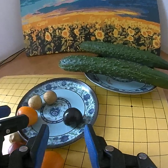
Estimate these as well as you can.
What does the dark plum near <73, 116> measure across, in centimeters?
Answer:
Approx. 3 centimeters.
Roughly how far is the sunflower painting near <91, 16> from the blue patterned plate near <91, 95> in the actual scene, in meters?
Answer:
Approx. 0.27 meters.
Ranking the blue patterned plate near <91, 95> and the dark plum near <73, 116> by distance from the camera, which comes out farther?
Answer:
The blue patterned plate.
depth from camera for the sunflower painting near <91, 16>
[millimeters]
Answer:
Approx. 283 millimeters.
